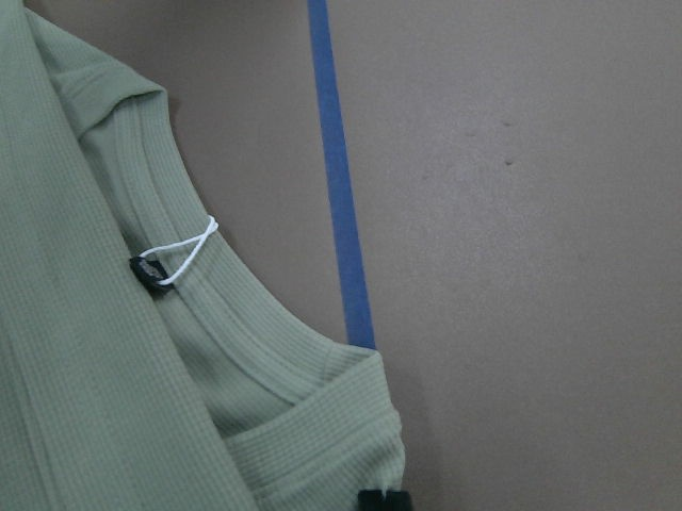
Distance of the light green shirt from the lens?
Roughly 0.176 meters from the viewpoint.

